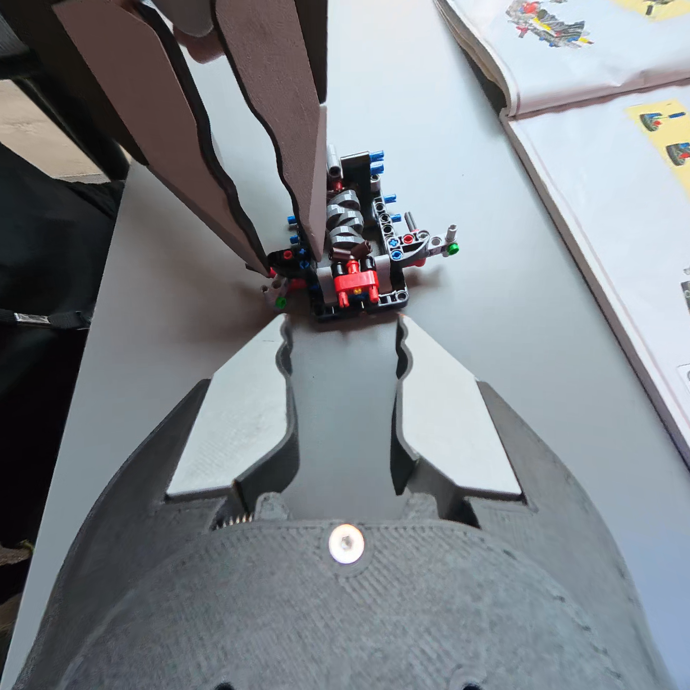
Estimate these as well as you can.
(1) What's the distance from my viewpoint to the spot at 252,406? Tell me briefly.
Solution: The range from the camera to the spot at 252,406 is 3.2 inches.
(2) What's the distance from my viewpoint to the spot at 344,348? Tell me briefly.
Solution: The range from the camera to the spot at 344,348 is 6.6 inches.
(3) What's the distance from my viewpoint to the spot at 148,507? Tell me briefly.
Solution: The range from the camera to the spot at 148,507 is 2.3 inches.
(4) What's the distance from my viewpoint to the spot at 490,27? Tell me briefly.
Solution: The range from the camera to the spot at 490,27 is 9.1 inches.
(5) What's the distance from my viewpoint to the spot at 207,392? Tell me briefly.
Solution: The range from the camera to the spot at 207,392 is 3.4 inches.
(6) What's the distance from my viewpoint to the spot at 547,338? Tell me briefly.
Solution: The range from the camera to the spot at 547,338 is 6.4 inches.
